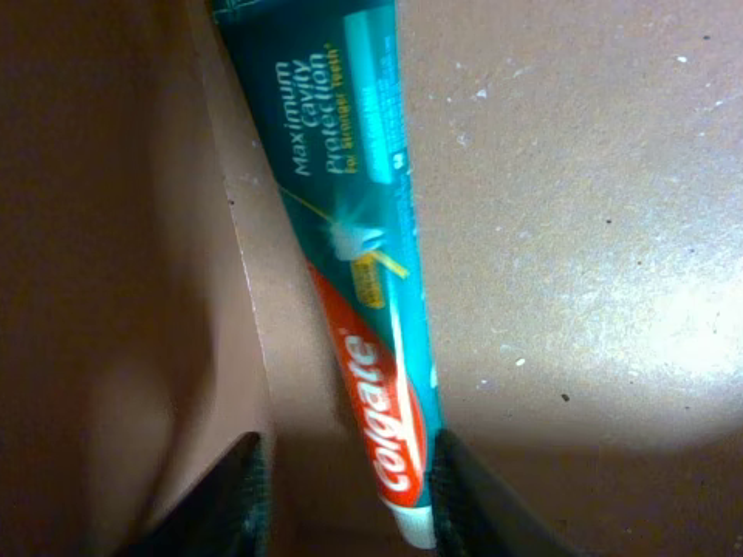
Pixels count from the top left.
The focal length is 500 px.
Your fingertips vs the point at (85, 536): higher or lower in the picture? In the picture, the fingertips appear higher than the point at (85, 536).
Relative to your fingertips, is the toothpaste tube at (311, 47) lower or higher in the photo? The toothpaste tube at (311, 47) is higher in the photo.
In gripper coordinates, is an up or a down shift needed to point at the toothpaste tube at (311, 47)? Go up.
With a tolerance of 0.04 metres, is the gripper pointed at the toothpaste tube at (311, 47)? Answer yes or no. No
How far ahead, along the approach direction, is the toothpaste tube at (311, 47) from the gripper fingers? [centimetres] 1.7 centimetres more.
